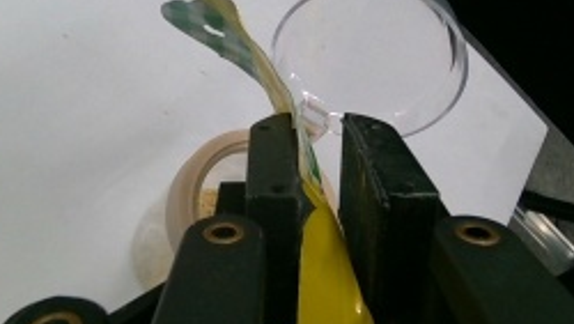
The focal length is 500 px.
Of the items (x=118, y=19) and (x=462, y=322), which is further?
(x=118, y=19)

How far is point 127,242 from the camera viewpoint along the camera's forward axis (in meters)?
0.278

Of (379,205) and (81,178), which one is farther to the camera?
(81,178)

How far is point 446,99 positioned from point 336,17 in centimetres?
5.7

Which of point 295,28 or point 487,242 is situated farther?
point 295,28

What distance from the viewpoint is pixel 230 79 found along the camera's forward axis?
34.9cm

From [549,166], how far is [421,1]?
1.578m

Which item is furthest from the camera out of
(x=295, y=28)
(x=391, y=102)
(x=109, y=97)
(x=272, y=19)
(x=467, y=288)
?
(x=272, y=19)

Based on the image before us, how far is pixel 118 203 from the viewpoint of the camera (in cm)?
28.4

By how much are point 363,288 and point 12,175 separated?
9.34 inches

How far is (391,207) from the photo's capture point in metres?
0.079

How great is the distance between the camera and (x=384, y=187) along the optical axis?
0.267 feet

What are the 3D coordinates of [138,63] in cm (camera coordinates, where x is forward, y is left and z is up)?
(32.0, 9.7, 6.4)

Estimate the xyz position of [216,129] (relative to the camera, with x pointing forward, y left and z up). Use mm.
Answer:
(330, 47, 21)

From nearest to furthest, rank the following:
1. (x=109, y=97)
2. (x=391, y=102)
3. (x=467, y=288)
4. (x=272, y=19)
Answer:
(x=467, y=288), (x=391, y=102), (x=109, y=97), (x=272, y=19)

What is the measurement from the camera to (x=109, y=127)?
0.296 metres

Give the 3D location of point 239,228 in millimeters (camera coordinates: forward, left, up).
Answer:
(76, 7, -10)

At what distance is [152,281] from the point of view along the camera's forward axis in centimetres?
27.8

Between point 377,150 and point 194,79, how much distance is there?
0.259 m

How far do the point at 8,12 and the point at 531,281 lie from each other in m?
0.319

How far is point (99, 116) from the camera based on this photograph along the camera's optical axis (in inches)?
11.67

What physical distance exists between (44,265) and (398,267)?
0.228m

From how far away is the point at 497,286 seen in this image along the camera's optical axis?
0.214 feet
